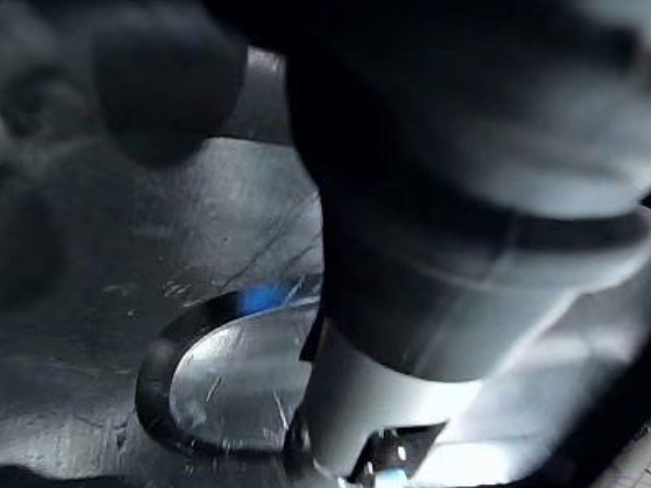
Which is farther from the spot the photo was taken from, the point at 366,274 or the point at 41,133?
It's the point at 41,133.
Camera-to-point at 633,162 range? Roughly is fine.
The camera is 6 centimeters from the point at 633,162.
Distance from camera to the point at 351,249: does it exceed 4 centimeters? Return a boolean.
true
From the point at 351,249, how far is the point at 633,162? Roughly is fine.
It's about 3 centimeters.
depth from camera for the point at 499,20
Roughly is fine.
Depth: 8 centimeters.
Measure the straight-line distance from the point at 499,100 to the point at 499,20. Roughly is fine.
My estimate is 1 centimeter.
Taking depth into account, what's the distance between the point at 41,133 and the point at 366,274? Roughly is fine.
I'd say 8 centimeters.
